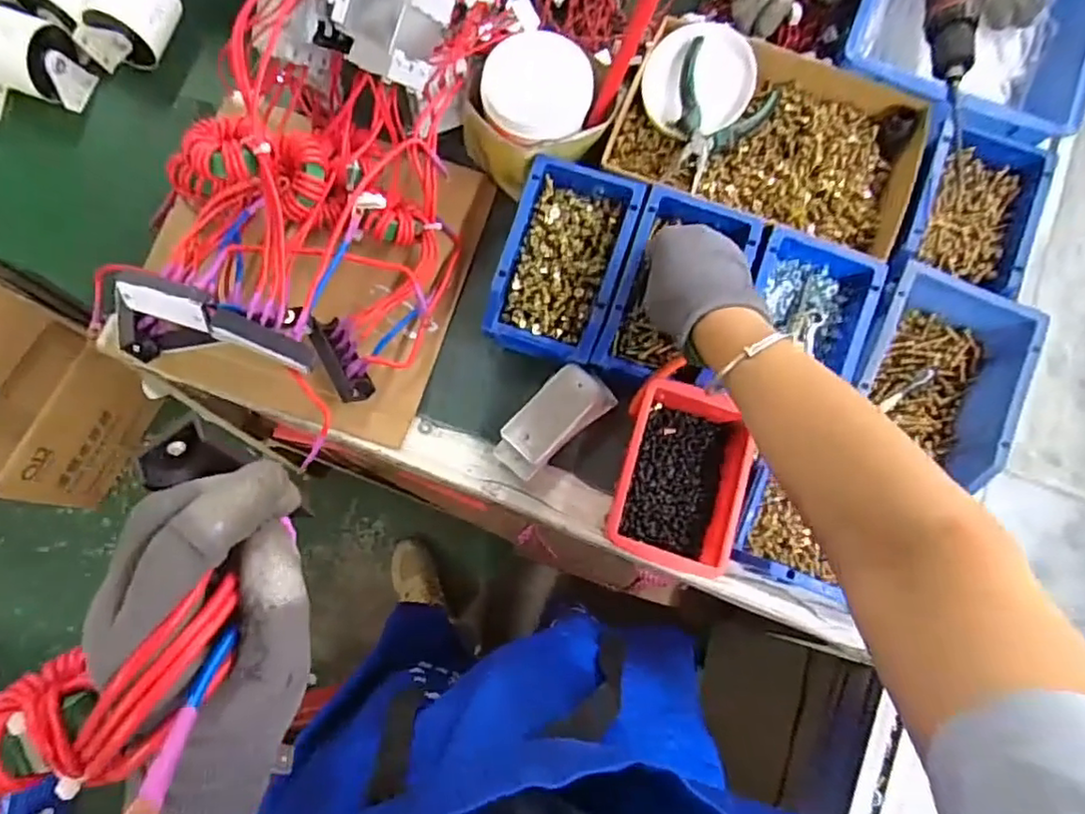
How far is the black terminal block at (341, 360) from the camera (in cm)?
57.3
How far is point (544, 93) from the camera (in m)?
0.547
